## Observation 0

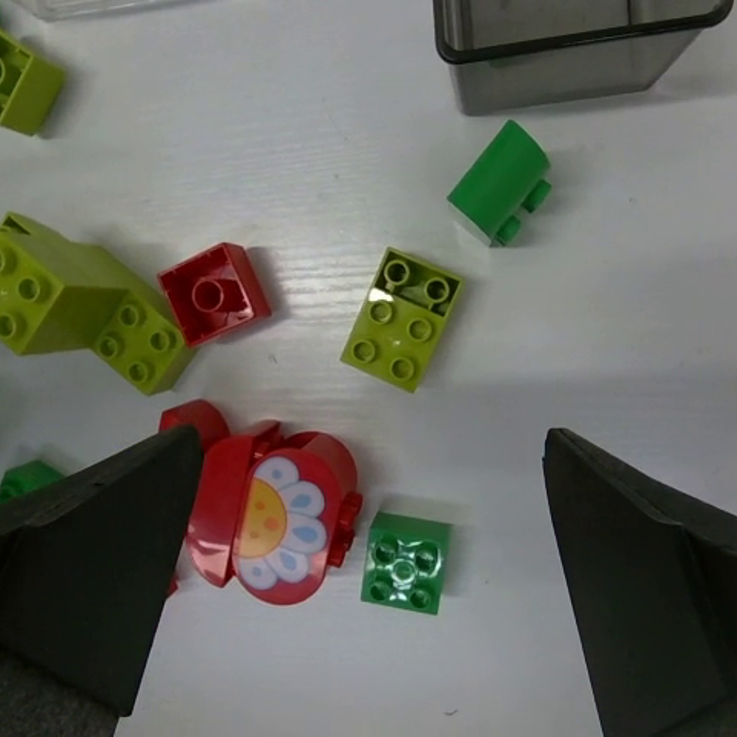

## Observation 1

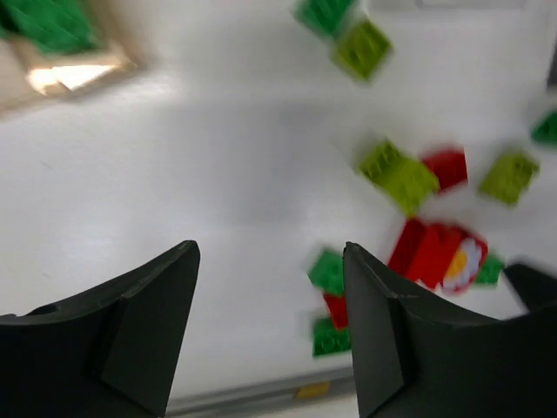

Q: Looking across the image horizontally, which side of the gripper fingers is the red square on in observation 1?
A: right
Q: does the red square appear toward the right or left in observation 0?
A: left
